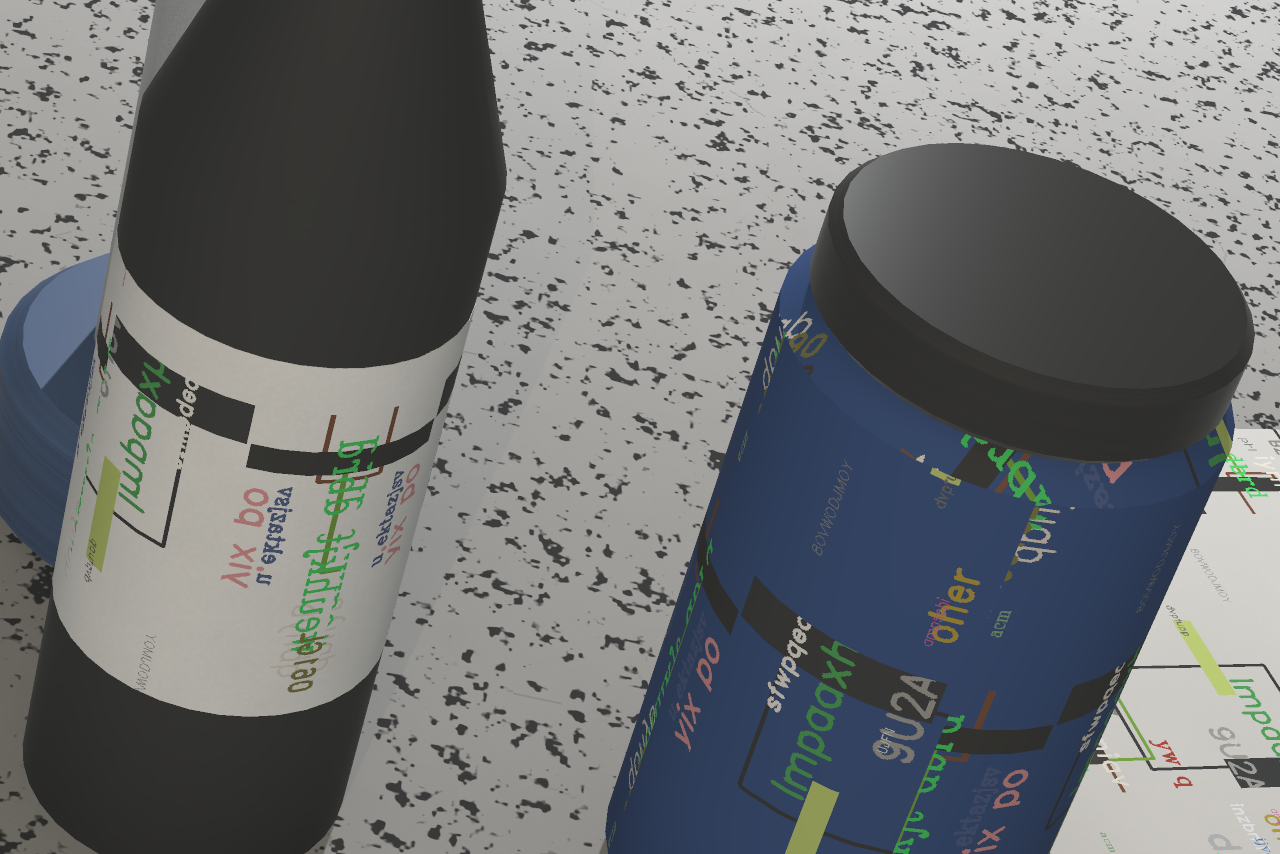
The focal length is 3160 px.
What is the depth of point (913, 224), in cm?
51.7
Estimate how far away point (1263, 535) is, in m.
0.698
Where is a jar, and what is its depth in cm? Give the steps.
Pixel: (939, 517)
Endpoints: (720, 469), (1156, 614)
Span in the image = √((1156 − 720)² + (614 − 469)²) = 459 px
Physical span ≈ 7.8 cm
Distance = focal length × physical span ÷ span in the image = 3160 × 7.8 ÷ 459 = 53.7 cm
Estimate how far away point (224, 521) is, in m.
0.516
